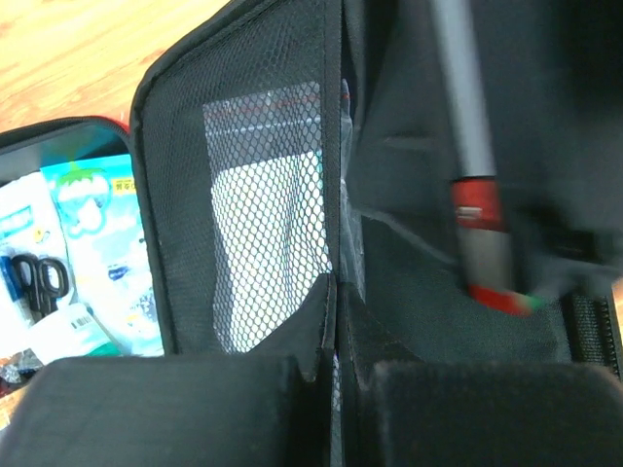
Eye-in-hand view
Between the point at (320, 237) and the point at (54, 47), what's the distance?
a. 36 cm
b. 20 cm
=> a.
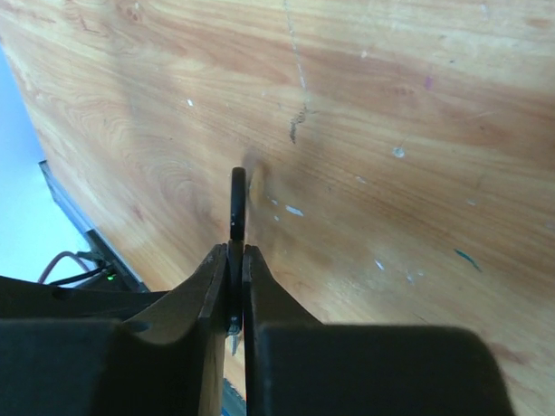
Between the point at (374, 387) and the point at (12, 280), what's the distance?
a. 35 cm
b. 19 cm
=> b.
